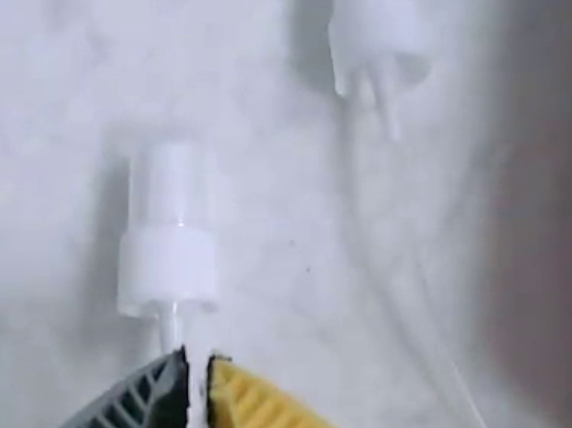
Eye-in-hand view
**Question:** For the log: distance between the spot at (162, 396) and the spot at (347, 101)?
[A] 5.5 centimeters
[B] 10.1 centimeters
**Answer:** B

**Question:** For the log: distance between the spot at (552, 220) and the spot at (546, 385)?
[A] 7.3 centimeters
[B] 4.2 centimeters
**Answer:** B

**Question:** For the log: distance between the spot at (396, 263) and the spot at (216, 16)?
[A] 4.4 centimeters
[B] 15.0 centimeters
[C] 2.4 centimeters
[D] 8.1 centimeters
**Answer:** D

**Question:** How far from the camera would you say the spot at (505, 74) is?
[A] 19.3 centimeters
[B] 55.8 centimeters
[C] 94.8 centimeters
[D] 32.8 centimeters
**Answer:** A

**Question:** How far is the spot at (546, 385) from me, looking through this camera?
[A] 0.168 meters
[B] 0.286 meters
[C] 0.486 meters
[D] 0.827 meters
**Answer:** A

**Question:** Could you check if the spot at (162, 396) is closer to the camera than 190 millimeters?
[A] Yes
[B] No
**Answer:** A

